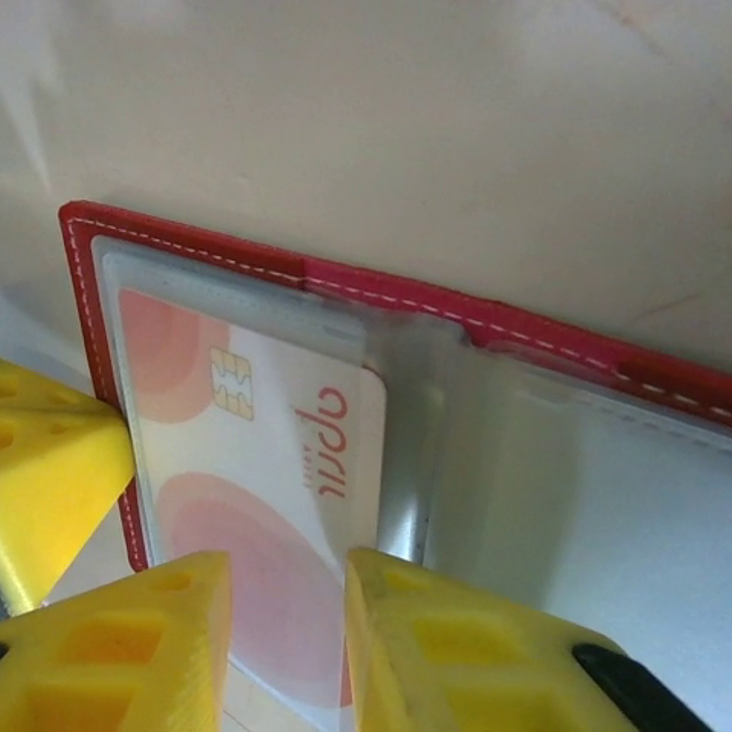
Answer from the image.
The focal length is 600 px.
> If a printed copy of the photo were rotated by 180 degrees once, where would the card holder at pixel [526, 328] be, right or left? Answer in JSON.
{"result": "left"}
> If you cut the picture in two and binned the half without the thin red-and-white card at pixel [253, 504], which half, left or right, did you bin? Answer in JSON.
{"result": "right"}
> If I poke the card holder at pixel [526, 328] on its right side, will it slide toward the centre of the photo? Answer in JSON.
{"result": "yes"}
